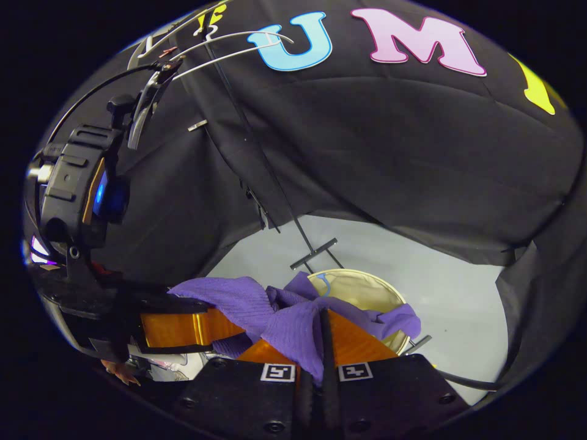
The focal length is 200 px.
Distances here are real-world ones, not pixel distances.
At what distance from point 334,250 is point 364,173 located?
503 millimetres

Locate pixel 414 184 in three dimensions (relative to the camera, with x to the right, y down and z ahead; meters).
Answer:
(0.481, -0.168, 0.659)

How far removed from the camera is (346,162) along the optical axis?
77.8cm

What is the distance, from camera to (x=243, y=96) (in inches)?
26.56

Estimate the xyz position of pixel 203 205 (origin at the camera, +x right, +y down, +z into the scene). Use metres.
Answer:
(-0.553, -0.106, 1.108)

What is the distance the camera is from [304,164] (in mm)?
940

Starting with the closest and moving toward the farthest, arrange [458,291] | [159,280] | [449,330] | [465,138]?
[465,138] → [449,330] → [458,291] → [159,280]

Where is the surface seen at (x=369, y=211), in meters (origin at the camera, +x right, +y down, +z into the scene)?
(0.387, -0.054, 0.949)

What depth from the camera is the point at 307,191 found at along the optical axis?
1119 millimetres

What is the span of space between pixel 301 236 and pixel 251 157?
1.950 feet

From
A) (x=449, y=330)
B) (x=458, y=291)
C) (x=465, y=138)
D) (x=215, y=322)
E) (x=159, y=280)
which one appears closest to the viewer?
(x=215, y=322)

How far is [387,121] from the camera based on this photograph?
51.7cm

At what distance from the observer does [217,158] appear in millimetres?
1042

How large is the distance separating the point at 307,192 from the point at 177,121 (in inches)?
34.64

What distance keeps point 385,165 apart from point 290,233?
0.728m

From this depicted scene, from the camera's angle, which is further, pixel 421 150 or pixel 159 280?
pixel 159 280

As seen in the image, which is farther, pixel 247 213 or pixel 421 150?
pixel 247 213

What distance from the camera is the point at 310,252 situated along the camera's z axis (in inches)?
41.48

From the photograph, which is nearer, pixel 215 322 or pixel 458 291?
pixel 215 322

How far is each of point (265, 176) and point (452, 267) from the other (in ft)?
3.913

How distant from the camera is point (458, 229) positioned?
0.674 meters

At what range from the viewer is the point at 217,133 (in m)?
0.866

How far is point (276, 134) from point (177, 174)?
0.582 metres
